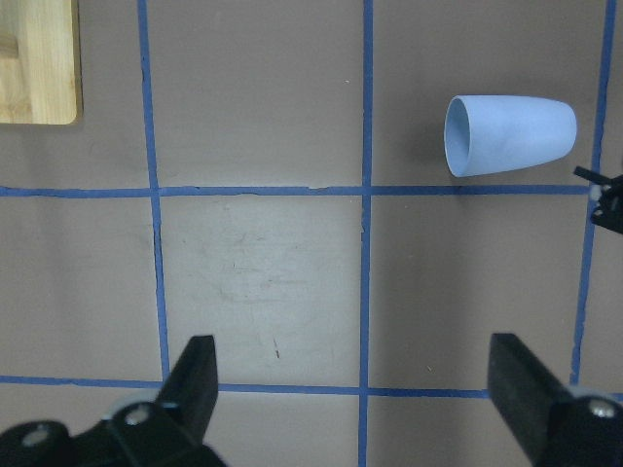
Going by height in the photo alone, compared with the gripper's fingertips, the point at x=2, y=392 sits lower.
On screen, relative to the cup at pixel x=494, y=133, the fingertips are lower.
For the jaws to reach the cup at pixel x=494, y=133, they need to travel 0.140 m to the right, 0.073 m up and 0.277 m forward.
